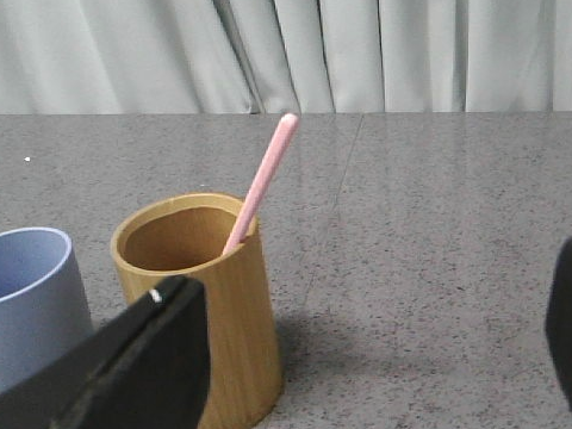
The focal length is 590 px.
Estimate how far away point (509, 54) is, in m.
0.75
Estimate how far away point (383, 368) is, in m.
0.41
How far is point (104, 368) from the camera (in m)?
0.08
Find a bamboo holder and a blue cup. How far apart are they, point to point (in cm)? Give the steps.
Bamboo holder: pixel (176, 236), depth ≈ 37.3 cm
Blue cup: pixel (36, 303), depth ≈ 34.3 cm
Offset in the image plane ≈ 7.9 cm
Depth offset = 37.3 - 34.3 = 3.0 cm
Distance = √(offset in the image plane² + depth offset²) = √(7.9² + 3.0²) = 8.5 cm
